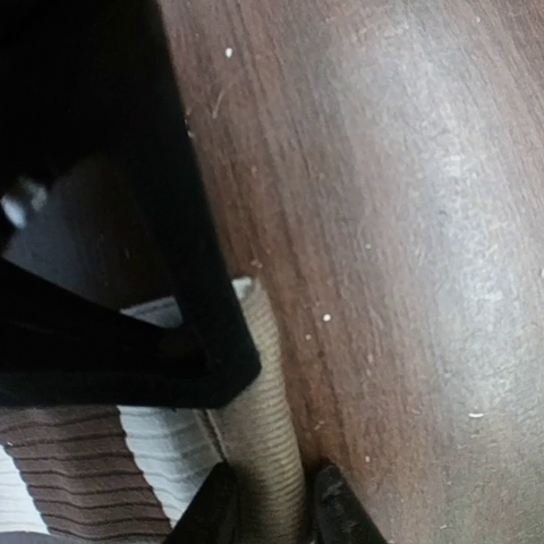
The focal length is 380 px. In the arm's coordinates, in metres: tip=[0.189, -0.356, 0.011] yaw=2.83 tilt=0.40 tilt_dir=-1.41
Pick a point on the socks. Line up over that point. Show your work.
Socks: at (263, 442)
Going straight down, the gripper lands at: (276, 481)
Error right in the picture ≈ -0.003 m
Error up in the picture ≈ 0.016 m
Picture right, in the arm's axes = (cos(yaw), sin(yaw)) = (cos(2.83), sin(2.83)) = (-0.952, 0.307)
Picture up, in the arm's axes = (-sin(yaw), cos(yaw)) = (-0.307, -0.952)
Move = error right × picture right + error up × picture up = -0.003 × (-0.952, 0.307) + 0.016 × (-0.307, -0.952) = (-0.002, -0.016) m
Goal = tip + move = (0.189, -0.356) + (-0.002, -0.016) = (0.187, -0.372) m
Distance to move = √((-0.002)² + (-0.016)²) = 0.016 m
Lined up before moving (within 0.02 m)? 0.016 < 0.02, so yes
